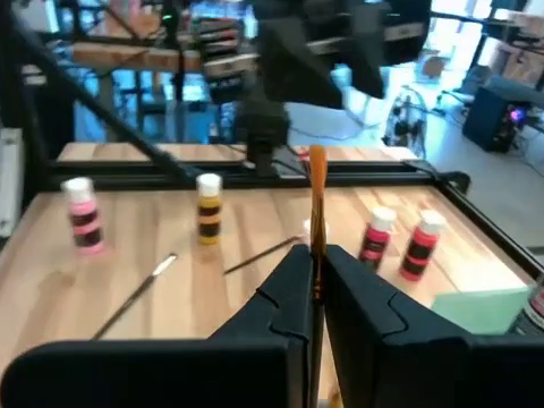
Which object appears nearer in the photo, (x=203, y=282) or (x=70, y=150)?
(x=203, y=282)

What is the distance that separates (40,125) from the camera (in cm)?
55.3

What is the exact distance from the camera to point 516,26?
3.221m

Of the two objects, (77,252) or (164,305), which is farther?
(77,252)

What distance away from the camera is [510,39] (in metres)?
3.229

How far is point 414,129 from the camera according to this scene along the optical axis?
2534 millimetres

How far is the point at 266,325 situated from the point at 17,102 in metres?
0.587

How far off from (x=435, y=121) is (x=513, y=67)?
830 mm

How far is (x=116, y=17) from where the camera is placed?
1542 millimetres

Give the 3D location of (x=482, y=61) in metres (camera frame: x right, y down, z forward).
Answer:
(2.308, -1.560, 3.876)

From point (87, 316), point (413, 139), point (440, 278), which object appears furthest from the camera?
point (413, 139)

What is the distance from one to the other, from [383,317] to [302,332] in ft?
0.051

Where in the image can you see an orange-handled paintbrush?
(317,194)

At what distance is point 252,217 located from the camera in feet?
1.951

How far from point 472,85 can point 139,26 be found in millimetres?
3698

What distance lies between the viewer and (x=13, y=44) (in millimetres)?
474

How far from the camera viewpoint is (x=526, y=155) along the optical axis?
3.172m

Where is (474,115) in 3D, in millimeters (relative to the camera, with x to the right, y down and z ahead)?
(1870, -822, 3280)
